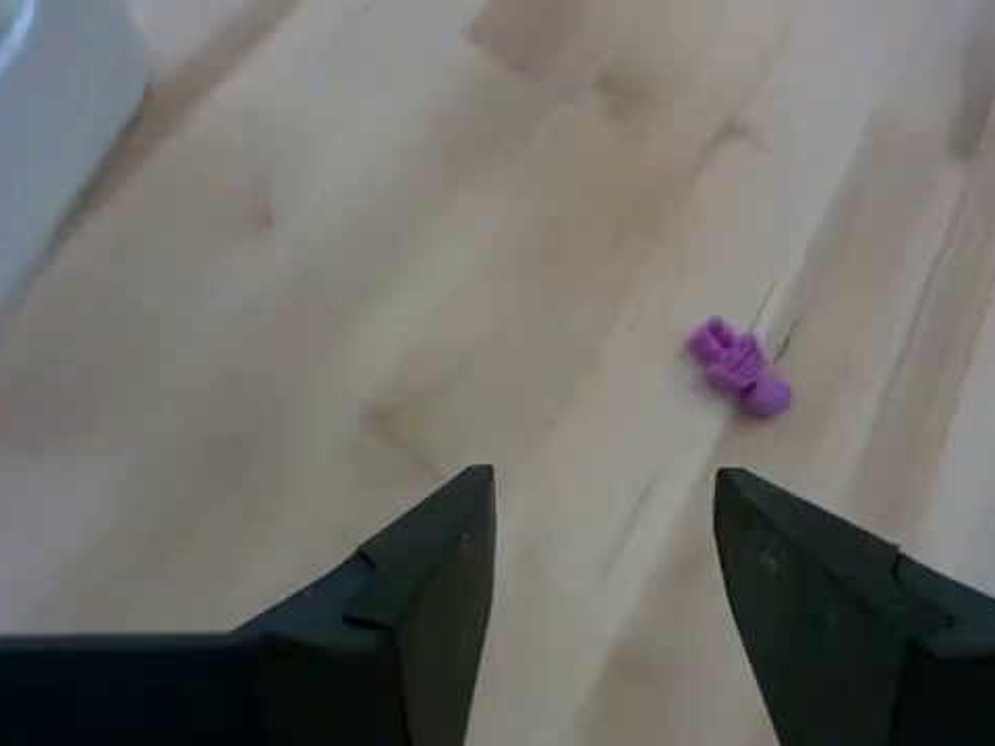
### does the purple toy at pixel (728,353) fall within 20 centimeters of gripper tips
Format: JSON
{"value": true}

